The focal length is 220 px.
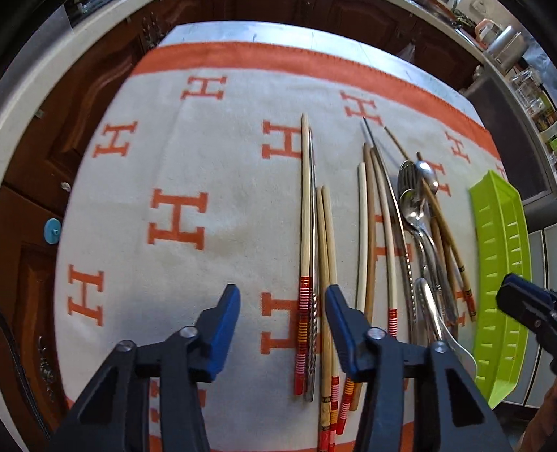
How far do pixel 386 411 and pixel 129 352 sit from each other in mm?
87

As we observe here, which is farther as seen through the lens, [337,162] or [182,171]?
[337,162]

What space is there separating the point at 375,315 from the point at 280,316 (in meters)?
0.077

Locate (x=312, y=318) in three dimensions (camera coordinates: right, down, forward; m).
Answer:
(0.024, 0.064, 0.144)

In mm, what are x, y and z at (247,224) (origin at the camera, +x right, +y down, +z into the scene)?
(-23, -1, 161)

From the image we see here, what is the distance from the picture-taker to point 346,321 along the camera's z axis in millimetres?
83

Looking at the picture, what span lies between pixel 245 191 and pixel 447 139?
11.62 inches

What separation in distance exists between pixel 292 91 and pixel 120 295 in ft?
0.816

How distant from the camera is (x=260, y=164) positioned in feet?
0.576

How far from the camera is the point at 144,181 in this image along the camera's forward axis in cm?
15.8

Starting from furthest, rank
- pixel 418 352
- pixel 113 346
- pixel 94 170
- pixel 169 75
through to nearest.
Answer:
pixel 169 75
pixel 94 170
pixel 113 346
pixel 418 352

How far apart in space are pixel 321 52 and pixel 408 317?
0.343 m

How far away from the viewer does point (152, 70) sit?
0.197 metres

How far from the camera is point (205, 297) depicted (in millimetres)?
142

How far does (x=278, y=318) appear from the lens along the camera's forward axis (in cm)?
14.5

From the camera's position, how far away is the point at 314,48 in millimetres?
251

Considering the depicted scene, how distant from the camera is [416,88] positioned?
260 millimetres

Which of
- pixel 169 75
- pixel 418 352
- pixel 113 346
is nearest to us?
pixel 418 352

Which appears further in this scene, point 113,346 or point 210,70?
point 210,70

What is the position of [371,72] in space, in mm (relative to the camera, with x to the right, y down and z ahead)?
(134, -228, 248)

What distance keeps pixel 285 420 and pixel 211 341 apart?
0.399 feet

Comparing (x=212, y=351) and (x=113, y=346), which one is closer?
(x=212, y=351)

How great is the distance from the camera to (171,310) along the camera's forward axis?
136 mm
